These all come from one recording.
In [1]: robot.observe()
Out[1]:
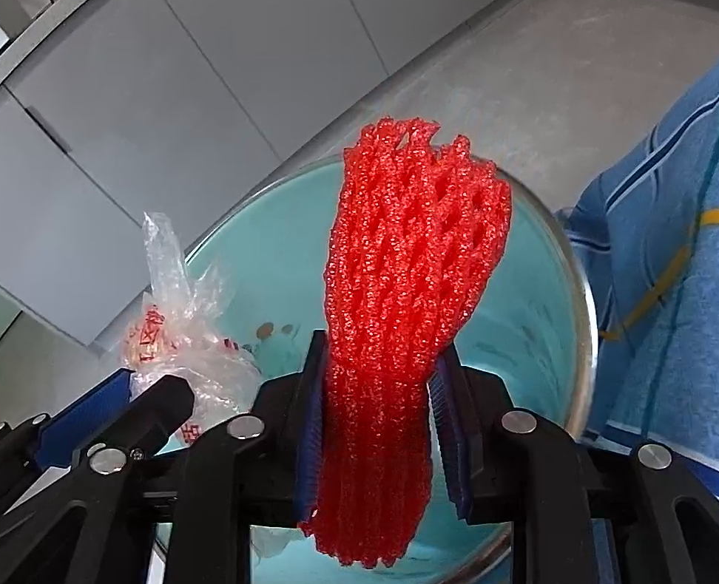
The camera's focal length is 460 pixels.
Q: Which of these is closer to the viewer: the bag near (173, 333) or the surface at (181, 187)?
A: bag near (173, 333)
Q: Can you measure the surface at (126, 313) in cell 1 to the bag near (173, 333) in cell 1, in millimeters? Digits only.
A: 1177
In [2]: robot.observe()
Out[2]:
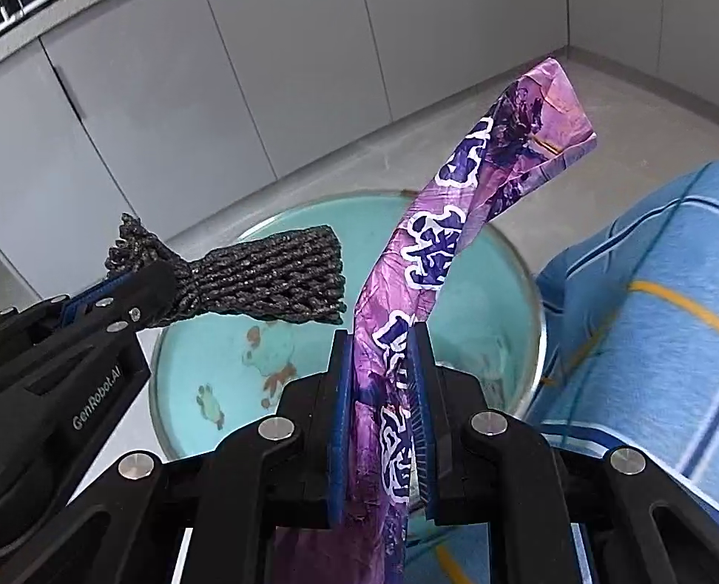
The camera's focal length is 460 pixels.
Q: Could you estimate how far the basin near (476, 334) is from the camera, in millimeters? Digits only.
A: 332
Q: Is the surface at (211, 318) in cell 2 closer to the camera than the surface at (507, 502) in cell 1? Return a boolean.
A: false
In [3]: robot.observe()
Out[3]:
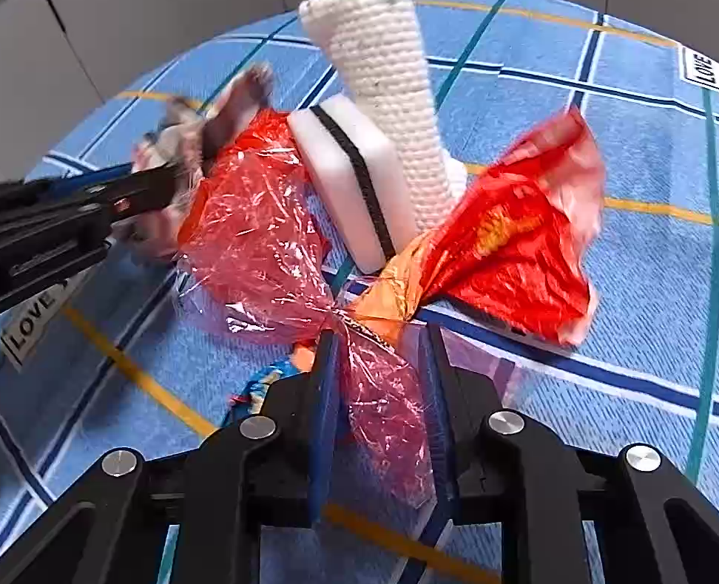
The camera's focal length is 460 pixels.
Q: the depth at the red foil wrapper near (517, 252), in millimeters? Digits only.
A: 147
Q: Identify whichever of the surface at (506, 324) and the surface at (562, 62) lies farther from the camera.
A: surface at (562, 62)
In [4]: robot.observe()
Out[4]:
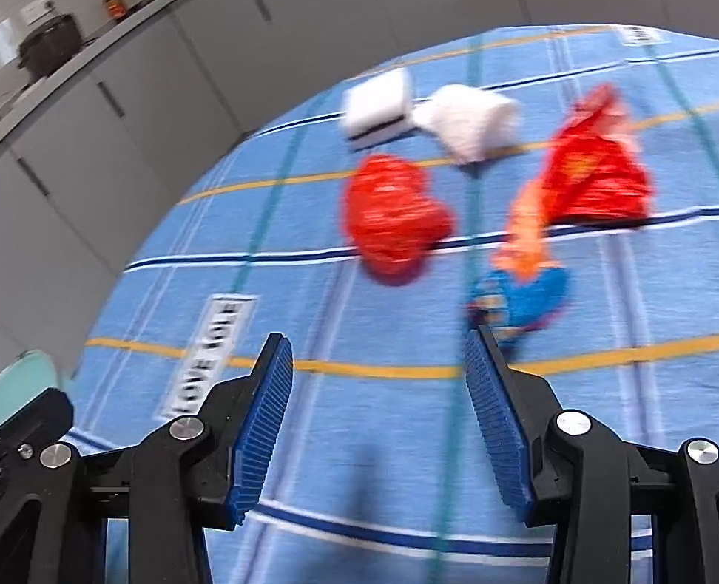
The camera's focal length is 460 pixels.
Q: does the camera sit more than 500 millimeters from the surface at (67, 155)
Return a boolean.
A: true
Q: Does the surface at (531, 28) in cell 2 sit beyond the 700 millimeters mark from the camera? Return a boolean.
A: true
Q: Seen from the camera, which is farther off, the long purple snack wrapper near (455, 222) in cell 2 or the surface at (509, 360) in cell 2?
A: surface at (509, 360) in cell 2
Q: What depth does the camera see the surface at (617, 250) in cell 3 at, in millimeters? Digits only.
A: 167
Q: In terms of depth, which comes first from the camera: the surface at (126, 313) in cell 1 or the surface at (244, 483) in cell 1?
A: surface at (244, 483) in cell 1
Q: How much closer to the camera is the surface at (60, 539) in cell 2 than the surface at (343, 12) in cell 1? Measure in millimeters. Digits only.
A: 961
